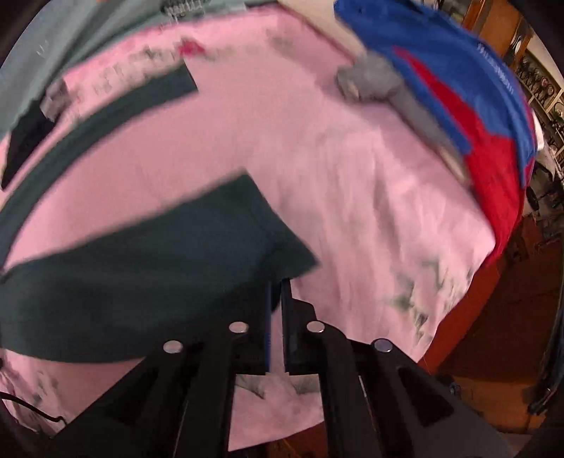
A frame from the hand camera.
Report the depth value at pixel 148,154. (in inches) Round it. 7 inches.
Depth estimate for pixel 387,149, please. (in inches) Round it. 8 inches.
If you measured straight from pixel 387,149 to pixel 112,142 with a ruler, what would you get (inches)? Round it. 13 inches.
How far is pixel 320,223 from where the picture was taken (inches)? Round it. 6 inches.
Let me know the depth of pixel 171,204. (in inches) Round it. 6 inches.
What depth would a depth sensor at the camera report for pixel 112,142 (inches)? Round it. 7 inches.
Now find how far pixel 336,200 is from pixel 369,180. (in inches) Round it. 2 inches.
Estimate the true distance between pixel 171,204 and pixel 320,223. (in inches) Round it. 5 inches.
